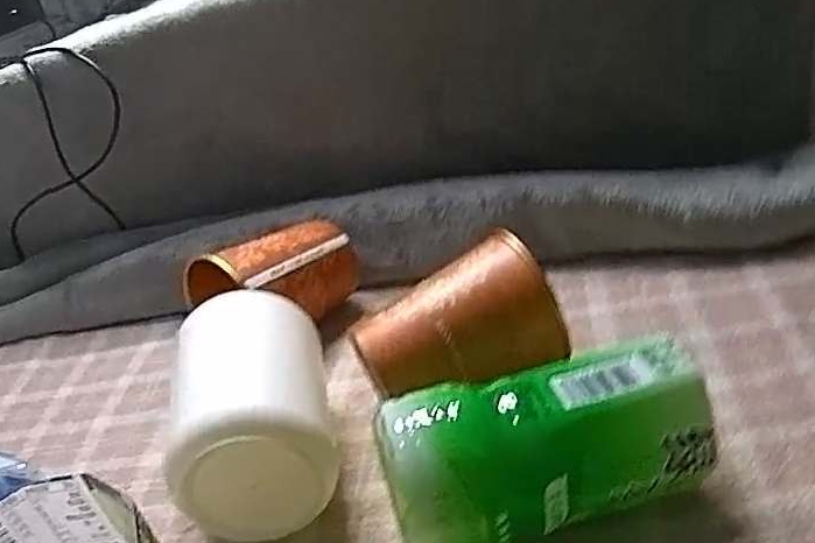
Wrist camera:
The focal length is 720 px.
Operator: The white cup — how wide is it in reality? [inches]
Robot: 2.5 inches
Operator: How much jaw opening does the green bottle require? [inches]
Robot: 2.2 inches
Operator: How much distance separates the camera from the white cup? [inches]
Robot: 10.1 inches
